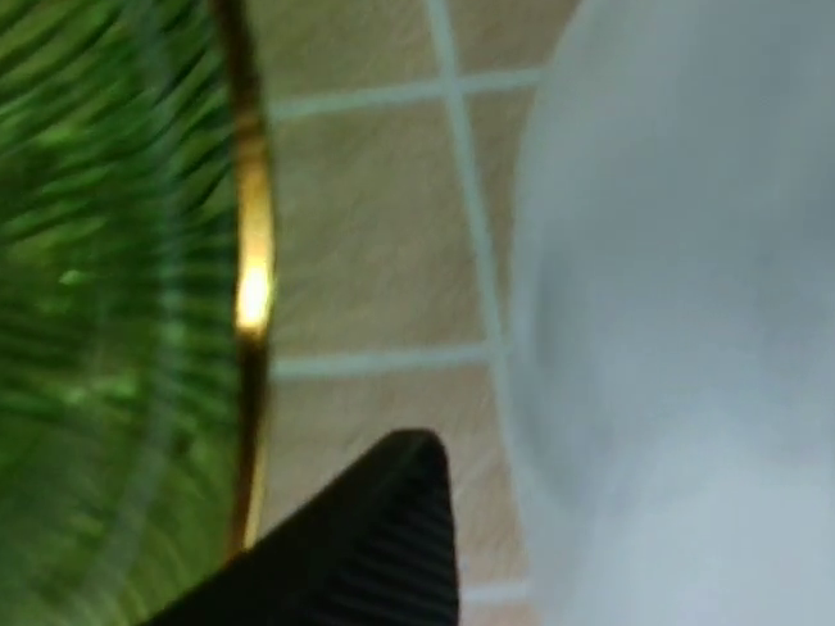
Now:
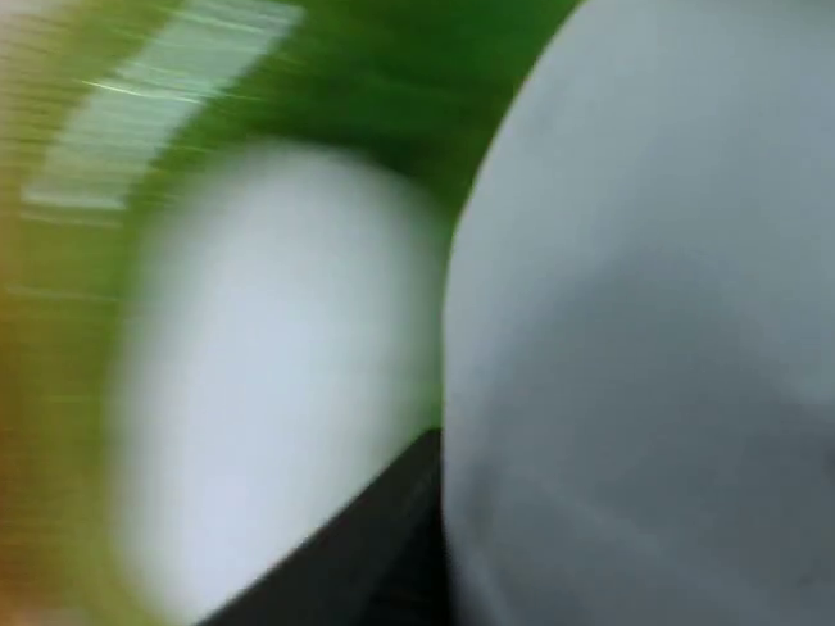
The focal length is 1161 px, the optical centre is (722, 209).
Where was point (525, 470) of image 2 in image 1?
moved
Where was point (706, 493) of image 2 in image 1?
out of view
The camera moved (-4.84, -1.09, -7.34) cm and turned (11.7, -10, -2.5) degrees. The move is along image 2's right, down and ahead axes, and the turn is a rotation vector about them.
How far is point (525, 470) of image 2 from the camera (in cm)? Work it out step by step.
Match in image 1: it moved, so can't triangulate
Depth by eye: about 9.3 cm
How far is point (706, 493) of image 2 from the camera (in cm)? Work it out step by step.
Match in image 1: out of view, so can't triangulate
Depth by eye: about 9.1 cm
